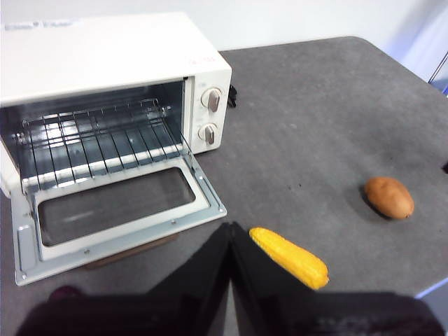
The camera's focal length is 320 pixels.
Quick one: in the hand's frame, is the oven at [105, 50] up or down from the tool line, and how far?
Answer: 7 centimeters up
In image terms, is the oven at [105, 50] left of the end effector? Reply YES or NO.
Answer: YES
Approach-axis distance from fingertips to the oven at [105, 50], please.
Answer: about 40 centimeters
